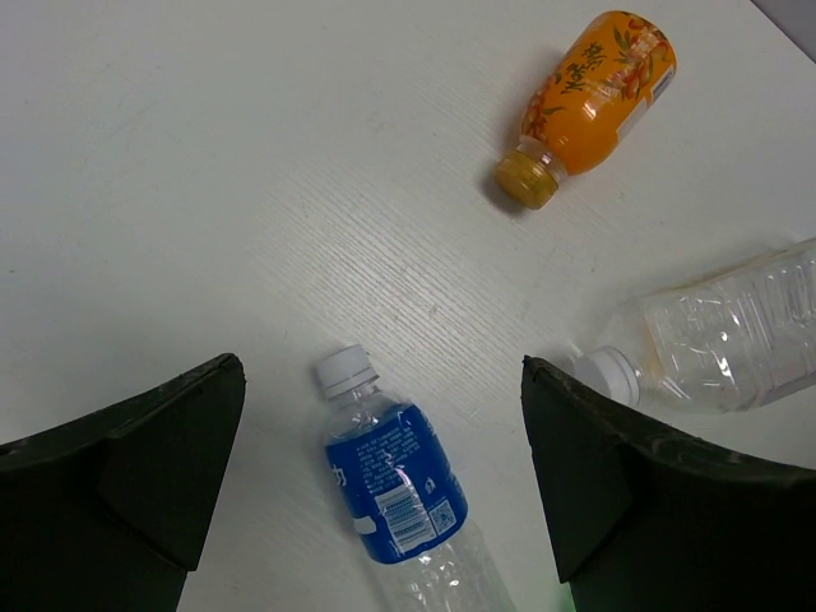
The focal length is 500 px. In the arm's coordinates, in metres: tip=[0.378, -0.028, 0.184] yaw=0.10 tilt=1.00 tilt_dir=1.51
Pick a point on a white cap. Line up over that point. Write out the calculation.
White cap: pixel (344, 370)
Spot straight below the gripper: (334, 363)
Gap right in the image ~ 0.006 m
Gap up in the image ~ -0.004 m
Image right, in the arm's axes = (cos(yaw), sin(yaw)) = (cos(0.10), sin(0.10)) = (0.995, 0.100)
Image up, in the arm's axes = (-sin(yaw), cos(yaw)) = (-0.100, 0.995)
Move = gap right * image right + gap up * image up = 0.006 * (0.995, 0.100) + (-0.004) * (-0.100, 0.995) = (0.006, -0.003) m
New position = tip + move = (0.378, -0.028) + (0.006, -0.003) = (0.384, -0.031) m
Length of the move = sqrt(0.006**2 + (-0.003)**2) = 0.007 m
Lined up before the move (within 0.02 m)? 0.007 < 0.02, so yes
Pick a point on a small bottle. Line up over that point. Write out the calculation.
Small bottle: pixel (723, 343)
Spot straight below the gripper: (334, 363)
Gap right in the image ~ 0.219 m
Gap up in the image ~ 0.011 m
Image right, in the arm's axes = (cos(yaw), sin(yaw)) = (cos(0.10), sin(0.10)) = (0.995, 0.100)
Image up, in the arm's axes = (-sin(yaw), cos(yaw)) = (-0.100, 0.995)
Move = gap right * image right + gap up * image up = 0.219 * (0.995, 0.100) + 0.011 * (-0.100, 0.995) = (0.217, 0.033) m
New position = tip + move = (0.378, -0.028) + (0.217, 0.033) = (0.595, 0.005) m
Length of the move = sqrt(0.217**2 + 0.033**2) = 0.219 m
Lined up before the move (within 0.02 m)? 0.219 >= 0.02, so no
